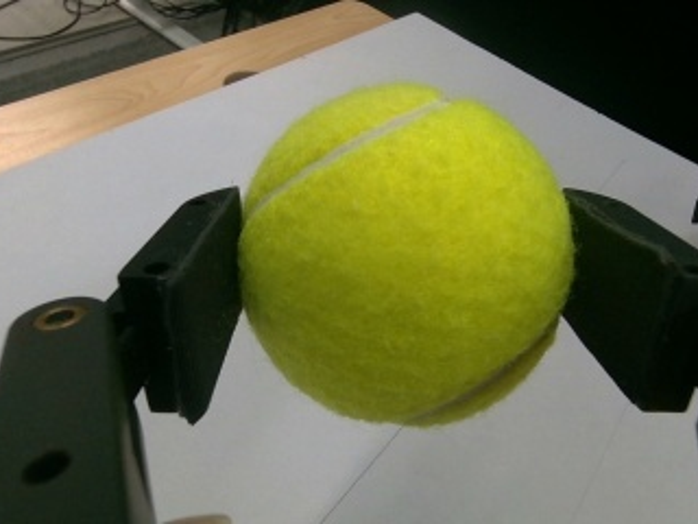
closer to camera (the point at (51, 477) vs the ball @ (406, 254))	The point at (51, 477).
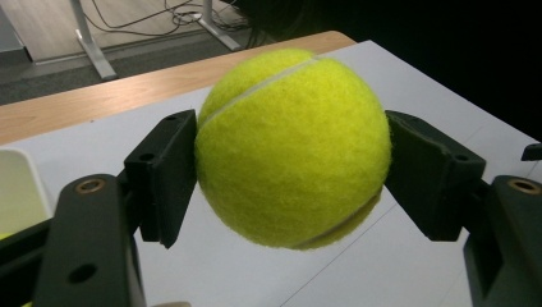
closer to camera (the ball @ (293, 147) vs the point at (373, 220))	The ball @ (293, 147).
